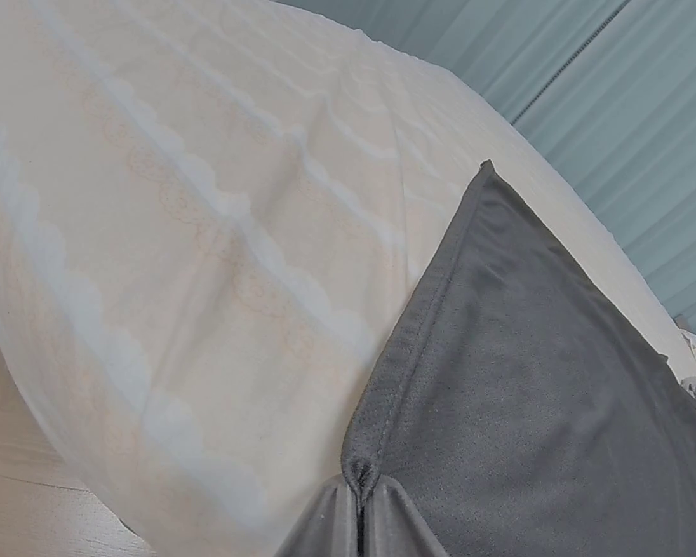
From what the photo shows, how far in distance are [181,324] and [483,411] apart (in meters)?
0.139

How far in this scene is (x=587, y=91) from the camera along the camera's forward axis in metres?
1.132

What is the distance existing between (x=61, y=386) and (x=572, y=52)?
5.880 feet

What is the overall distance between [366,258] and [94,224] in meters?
0.126

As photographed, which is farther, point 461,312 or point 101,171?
point 461,312

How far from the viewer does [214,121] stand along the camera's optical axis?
0.596 ft

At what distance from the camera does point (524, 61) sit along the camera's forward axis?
4.032ft

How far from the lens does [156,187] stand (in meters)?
0.135

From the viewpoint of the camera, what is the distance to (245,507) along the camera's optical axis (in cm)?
8.6

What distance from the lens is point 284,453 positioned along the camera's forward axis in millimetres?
98

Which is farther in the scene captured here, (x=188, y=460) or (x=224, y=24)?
(x=224, y=24)

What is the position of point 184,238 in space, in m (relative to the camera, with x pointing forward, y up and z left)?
(0.127, 0.017, 0.067)

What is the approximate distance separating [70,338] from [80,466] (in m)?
0.049

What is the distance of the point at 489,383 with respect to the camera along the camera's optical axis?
0.159 m

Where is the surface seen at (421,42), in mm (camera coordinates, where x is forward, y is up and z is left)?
(1435, 1178, -348)

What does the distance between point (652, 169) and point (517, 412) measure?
1.660 metres

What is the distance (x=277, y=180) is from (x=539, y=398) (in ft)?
0.654

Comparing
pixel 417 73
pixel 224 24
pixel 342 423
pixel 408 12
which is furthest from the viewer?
pixel 408 12

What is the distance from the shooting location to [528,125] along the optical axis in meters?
1.340

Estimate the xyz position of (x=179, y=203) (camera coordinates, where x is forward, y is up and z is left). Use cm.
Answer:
(13.6, 3.4, 7.4)

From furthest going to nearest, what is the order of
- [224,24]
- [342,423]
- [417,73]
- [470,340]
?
[417,73]
[224,24]
[470,340]
[342,423]

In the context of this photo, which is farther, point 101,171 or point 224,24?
point 224,24

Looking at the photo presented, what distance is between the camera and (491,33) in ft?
4.090
